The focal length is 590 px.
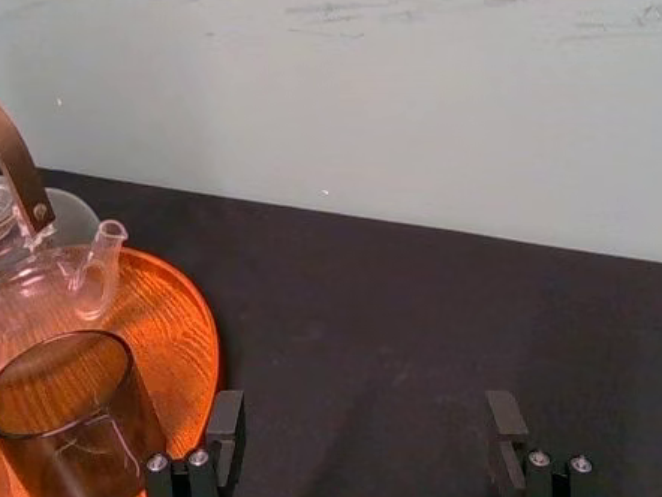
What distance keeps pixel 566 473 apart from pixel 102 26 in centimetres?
51.1

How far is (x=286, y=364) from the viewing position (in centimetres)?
34.6

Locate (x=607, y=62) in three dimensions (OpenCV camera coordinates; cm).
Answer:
(16.3, -11.0, 34.0)

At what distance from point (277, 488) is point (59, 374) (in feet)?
0.400

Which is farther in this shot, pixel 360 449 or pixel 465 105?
pixel 465 105

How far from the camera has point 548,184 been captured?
397mm

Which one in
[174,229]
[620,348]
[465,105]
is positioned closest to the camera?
[620,348]

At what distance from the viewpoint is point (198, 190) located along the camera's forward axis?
56.3 cm

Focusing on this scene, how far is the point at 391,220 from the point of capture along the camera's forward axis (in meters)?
0.473

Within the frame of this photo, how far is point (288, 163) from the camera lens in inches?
19.39

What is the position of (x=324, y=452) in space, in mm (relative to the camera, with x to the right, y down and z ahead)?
(-3, 100, 291)

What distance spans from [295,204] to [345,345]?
0.628 feet

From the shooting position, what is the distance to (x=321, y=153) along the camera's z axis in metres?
0.471

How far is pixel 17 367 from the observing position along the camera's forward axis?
28.0cm

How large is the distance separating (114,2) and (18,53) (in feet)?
0.515

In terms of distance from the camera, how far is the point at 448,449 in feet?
0.925

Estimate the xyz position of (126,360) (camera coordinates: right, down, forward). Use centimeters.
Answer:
(-9.5, 5.2, 27.8)

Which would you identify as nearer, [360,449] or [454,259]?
[360,449]

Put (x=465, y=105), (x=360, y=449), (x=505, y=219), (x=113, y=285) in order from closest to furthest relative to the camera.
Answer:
(x=360, y=449) → (x=113, y=285) → (x=465, y=105) → (x=505, y=219)

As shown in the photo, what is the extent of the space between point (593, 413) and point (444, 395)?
0.241 feet

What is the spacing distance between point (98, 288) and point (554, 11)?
1.035 feet

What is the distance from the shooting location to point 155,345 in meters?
0.369
